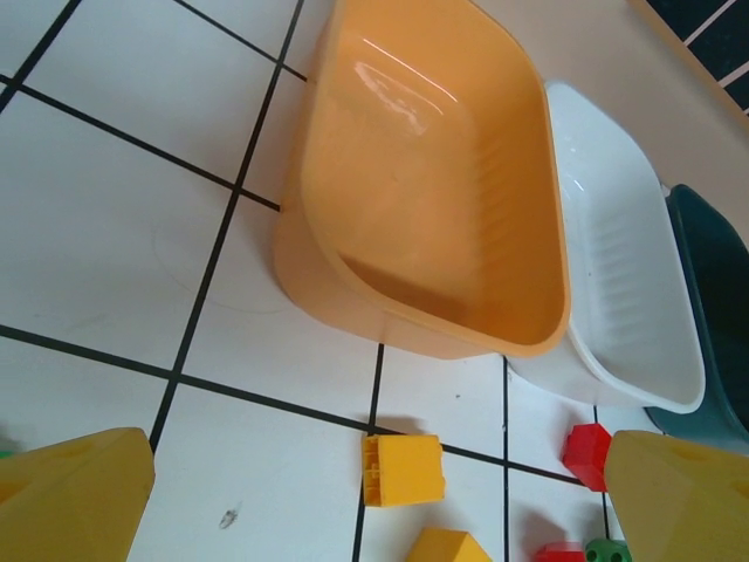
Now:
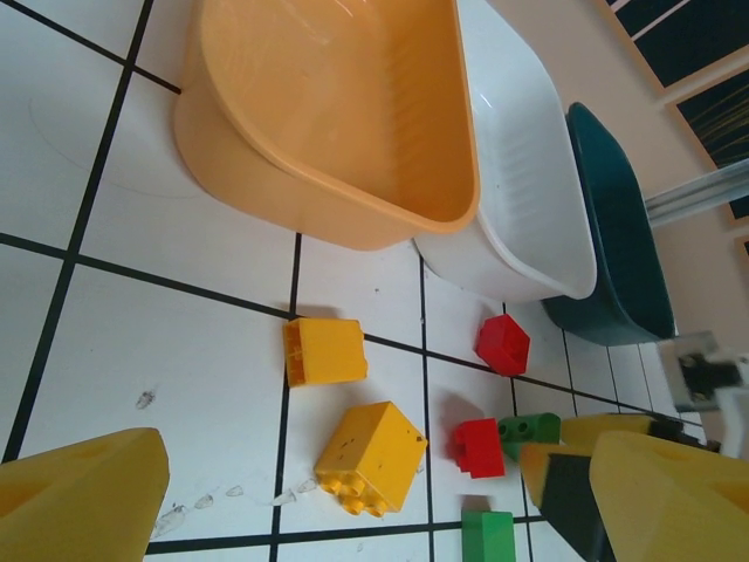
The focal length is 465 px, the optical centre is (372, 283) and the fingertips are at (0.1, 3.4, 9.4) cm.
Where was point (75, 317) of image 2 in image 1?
[174, 437]
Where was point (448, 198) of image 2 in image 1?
[535, 314]
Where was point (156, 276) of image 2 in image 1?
[248, 393]
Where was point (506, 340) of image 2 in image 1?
[596, 452]
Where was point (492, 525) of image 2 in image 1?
out of view
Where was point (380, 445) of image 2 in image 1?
out of view
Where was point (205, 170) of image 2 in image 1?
[295, 286]
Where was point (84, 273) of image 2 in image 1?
[185, 392]
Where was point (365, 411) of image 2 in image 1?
[442, 537]
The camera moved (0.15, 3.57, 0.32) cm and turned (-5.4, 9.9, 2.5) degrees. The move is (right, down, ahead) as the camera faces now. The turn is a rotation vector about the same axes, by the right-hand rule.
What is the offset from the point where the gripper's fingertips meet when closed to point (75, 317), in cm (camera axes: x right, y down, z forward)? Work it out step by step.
Match in image 1: (174, 437)
Lens distortion: small
Corrected for the turn = (174, 437) rotated by (5.4, -9.9, -2.5) degrees = (85, 412)
Parallax in y = 412 - 317 = 95 px
Pixels from centre = 412 - 283 = 129 px
Depth = (focal length · move down - pixels from centre · move ahead) / parallax = (465 · 3.57 - 129 · 0.32) / 95 = (1660.05 - 41.28) / 95 = 1618.77 / 95 = 17.0 cm
Right of the camera ≈ -11.0 cm
Down from the camera ≈ 1.3 cm
Offset = (right, down, depth) - fingertips = (-11.0, 1.3, 17.0) - (0.1, 3.4, 9.4) = (-11.1, -2.1, 7.6) cm
Would the fingertips close on that exact spot? no
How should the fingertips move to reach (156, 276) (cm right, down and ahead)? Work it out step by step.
Match in image 1: (248, 393)
Lens distortion: small
Corrected for the turn = (248, 393) rotated by (5.4, -9.9, -2.5) degrees = (164, 360)
Parallax in y = 360 - 276 = 84 px
Pixels from centre = 360 - 283 = 77 px
Depth = (focal length · move down - pixels from centre · move ahead) / parallax = (465 · 3.57 - 77 · 0.32) / 84 = (1660.05 - 24.64) / 84 = 1635.41 / 84 = 19.5 cm
Right of the camera = (x - centre x) · depth / focal length = (156 - 372) · 19.5 / 465 = -9.1 cm
Down from the camera = (y - centre y) · depth / focal length = (276 - 283) · 19.5 / 465 = -0.3 cm
Offset = (right, down, depth) - fingertips = (-9.1, -0.3, 19.5) - (0.1, 3.4, 9.4) = (-9.2, -3.7, 10.1) cm
Would the fingertips close on that exact spot? no
